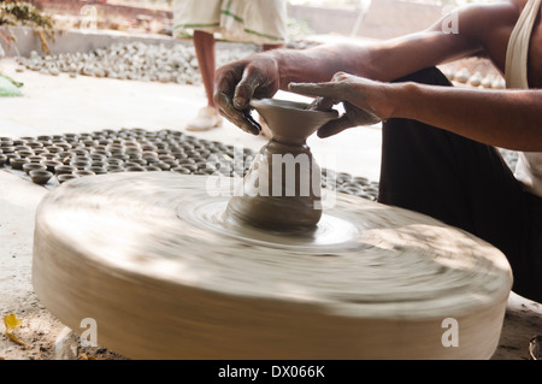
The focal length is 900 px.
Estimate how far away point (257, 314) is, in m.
1.39
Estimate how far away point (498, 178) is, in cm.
211.3
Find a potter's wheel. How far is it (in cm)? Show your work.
Pixel: (260, 277)
Opposite edges: (36, 252), (506, 302)
Size in pixels = √((506 − 36)² + (302 − 252)²) = 473 px
Real size ≈ 78.1 cm
Depth = focal length × real size / size in pixels = 900 × 78.1 / 473 = 148.6 cm
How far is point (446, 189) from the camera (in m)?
2.13
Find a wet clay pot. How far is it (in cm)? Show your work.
Pixel: (282, 171)
Opposite edges: (271, 229), (296, 102)
Size in pixels = √((296 − 271)² + (229 − 102)²) = 129 px
Real size ≈ 25.2 cm
Depth = focal length × real size / size in pixels = 900 × 25.2 / 129 = 175.8 cm
